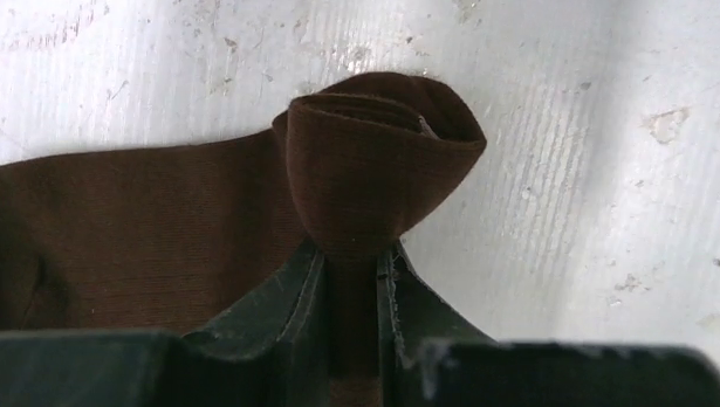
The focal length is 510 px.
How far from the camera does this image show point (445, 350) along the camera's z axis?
3.4 centimetres

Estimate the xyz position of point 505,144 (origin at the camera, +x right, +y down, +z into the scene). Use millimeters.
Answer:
(47, -19, 162)

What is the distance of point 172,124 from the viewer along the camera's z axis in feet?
0.569

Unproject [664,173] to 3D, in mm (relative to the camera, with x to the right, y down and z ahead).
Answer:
(97, -10, 158)

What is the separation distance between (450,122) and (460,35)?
0.101 ft

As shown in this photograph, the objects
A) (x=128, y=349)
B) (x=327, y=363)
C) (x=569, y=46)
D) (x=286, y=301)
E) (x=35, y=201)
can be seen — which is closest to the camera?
(x=128, y=349)

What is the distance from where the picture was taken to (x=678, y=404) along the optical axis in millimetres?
31

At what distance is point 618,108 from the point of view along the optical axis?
15.6 cm

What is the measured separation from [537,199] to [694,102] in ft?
0.185

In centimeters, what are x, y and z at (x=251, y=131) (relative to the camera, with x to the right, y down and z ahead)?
(-3.6, -2.4, 17.1)

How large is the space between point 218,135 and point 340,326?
0.084m

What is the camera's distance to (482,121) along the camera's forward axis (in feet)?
0.529

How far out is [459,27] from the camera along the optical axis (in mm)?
157

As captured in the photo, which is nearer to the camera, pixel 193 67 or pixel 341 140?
pixel 341 140

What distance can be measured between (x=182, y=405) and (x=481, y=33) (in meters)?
0.144

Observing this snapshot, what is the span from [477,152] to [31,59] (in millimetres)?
155

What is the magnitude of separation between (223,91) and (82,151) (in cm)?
5.6

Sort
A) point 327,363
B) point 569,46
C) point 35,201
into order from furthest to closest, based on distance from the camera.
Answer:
1. point 35,201
2. point 569,46
3. point 327,363

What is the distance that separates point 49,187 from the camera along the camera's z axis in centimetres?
17.7

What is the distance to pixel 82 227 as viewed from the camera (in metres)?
0.177

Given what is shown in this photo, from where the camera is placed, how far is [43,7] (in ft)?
0.562

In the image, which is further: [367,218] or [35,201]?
[35,201]
